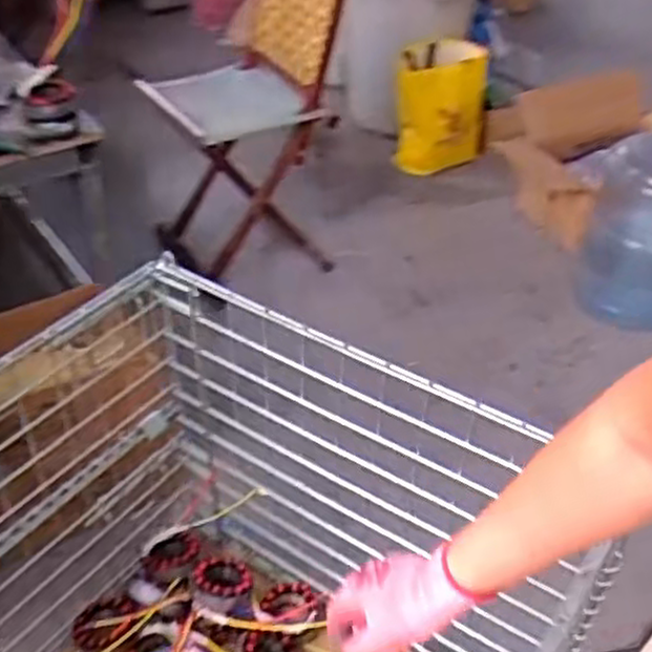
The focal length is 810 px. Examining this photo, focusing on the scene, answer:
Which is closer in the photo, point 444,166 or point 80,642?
point 80,642

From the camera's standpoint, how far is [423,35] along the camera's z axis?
7.452ft

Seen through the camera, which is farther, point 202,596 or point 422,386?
point 202,596

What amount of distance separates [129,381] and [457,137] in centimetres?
149.2

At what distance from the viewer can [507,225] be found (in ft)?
6.943

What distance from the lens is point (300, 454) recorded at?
97.0 centimetres

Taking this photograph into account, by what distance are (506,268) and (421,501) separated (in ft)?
3.930

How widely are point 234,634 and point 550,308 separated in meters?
1.132

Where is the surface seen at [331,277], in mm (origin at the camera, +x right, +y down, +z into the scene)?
(12, -109, 1925)

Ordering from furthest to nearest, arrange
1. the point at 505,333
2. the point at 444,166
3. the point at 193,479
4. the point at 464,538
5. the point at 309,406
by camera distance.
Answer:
the point at 444,166
the point at 505,333
the point at 193,479
the point at 309,406
the point at 464,538

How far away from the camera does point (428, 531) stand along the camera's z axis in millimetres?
905

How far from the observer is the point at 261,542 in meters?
1.136

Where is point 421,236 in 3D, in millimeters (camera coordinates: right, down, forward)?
(238, -217, 2060)

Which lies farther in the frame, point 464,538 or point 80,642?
point 80,642

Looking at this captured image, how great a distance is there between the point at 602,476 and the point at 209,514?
82.8 cm

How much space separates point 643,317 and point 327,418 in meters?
1.116

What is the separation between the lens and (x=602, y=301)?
6.048ft

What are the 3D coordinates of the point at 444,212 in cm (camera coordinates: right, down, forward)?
(30.6, -28.7, 214.3)

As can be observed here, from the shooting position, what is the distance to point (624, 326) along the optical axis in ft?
5.854

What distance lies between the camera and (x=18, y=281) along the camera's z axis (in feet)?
6.941

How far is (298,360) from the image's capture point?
2.881ft

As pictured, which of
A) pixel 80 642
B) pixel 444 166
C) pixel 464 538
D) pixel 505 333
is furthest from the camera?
pixel 444 166

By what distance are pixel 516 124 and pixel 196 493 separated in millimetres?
1584
